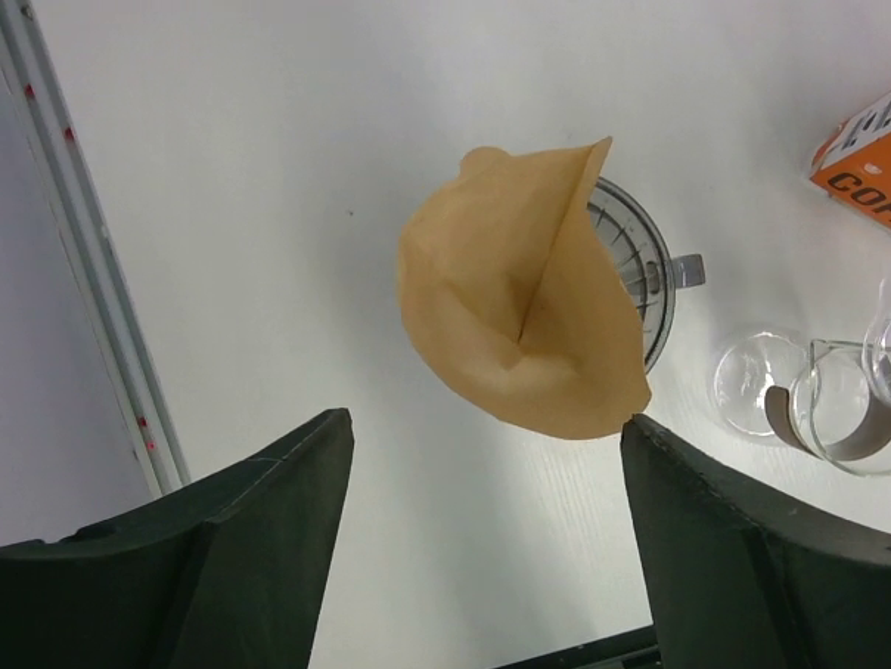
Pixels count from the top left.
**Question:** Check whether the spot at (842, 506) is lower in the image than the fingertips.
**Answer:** Yes.

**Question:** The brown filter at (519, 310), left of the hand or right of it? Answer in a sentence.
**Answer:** To line up with the brown filter at (519, 310), the gripper must shift right.

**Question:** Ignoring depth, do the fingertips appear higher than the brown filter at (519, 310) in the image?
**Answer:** No.

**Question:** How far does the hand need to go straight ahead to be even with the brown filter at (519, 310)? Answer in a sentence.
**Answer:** Along where the gripper points, the separation between its tips and the brown filter at (519, 310) is 12.1 centimeters.

